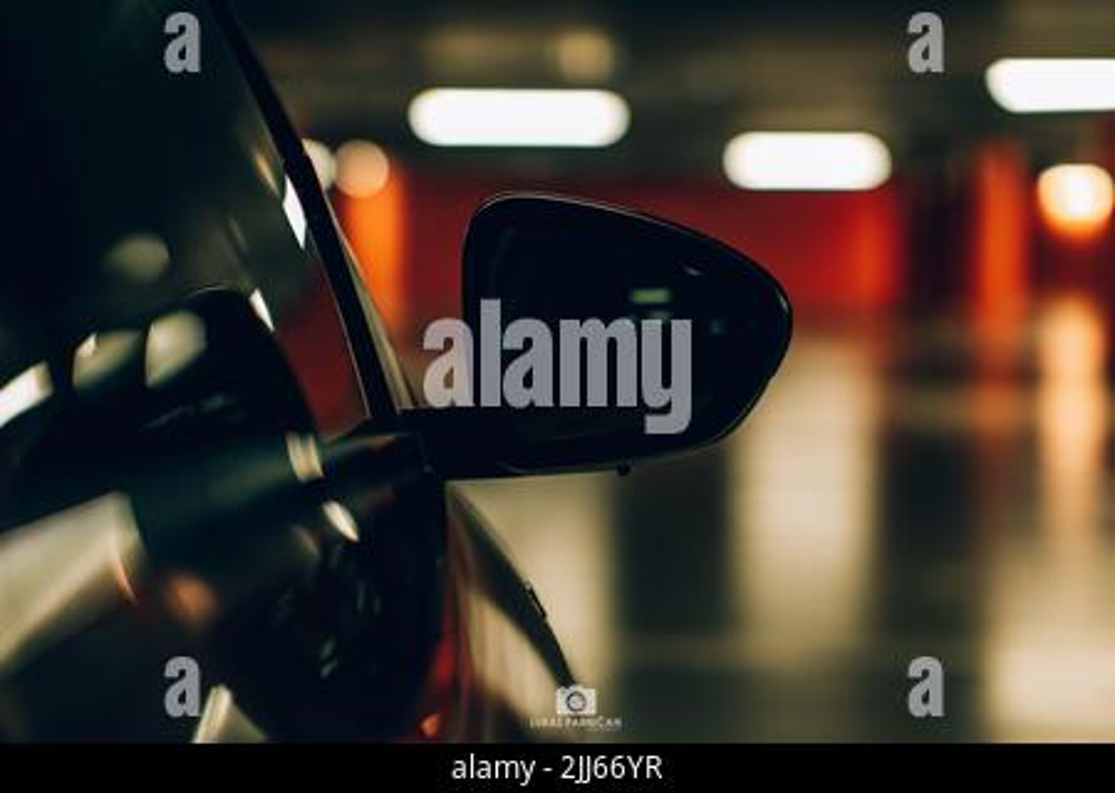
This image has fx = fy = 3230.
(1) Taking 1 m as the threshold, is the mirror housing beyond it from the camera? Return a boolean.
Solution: true
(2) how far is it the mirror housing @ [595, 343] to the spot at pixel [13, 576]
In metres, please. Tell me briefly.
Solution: Estimated: 0.54 m.
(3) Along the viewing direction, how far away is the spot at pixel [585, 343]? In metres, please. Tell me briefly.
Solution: Looks like 2.04 m.
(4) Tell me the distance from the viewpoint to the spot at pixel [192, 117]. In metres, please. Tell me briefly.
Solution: Approximately 2.02 m.
